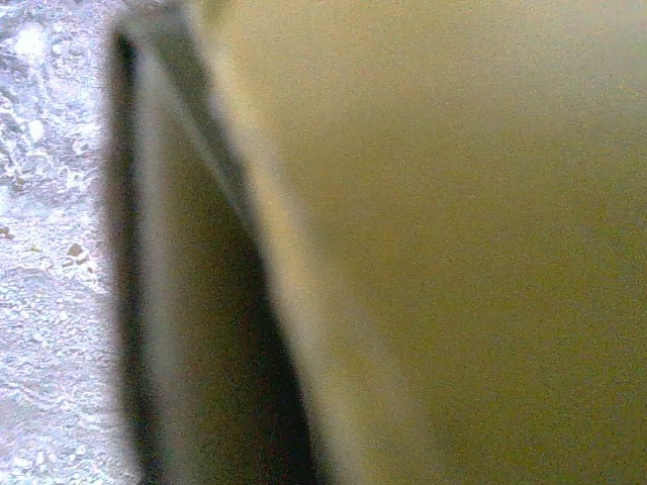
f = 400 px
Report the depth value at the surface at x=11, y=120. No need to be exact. 17 cm
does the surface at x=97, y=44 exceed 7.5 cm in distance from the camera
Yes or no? Yes
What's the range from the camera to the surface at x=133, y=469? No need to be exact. 13 cm
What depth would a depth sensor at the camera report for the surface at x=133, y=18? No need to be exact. 18 cm
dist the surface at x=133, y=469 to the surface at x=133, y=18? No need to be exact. 19 cm
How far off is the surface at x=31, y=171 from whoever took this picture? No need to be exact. 16 cm
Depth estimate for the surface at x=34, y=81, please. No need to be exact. 18 cm
